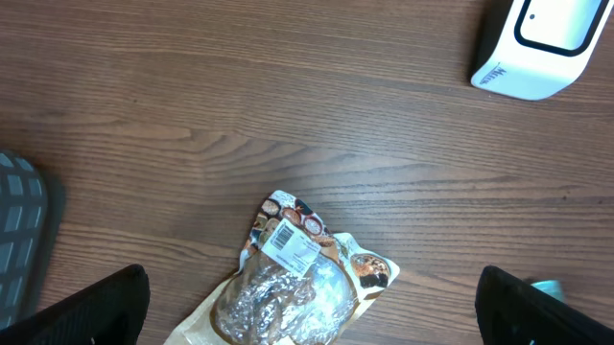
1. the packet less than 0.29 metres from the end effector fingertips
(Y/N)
Y
